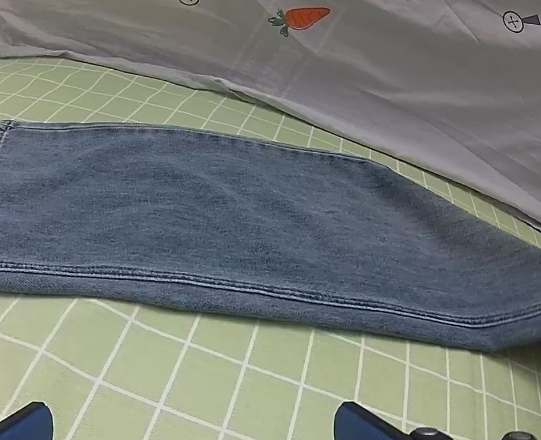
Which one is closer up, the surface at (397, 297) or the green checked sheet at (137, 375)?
The green checked sheet at (137, 375) is closest.

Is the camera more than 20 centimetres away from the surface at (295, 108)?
yes

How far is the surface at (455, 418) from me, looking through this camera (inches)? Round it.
Around 10 inches.

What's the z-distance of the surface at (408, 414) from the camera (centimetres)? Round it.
That's 26 centimetres.

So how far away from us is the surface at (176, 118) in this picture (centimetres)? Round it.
That's 46 centimetres.

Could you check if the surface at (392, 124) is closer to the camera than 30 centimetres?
no

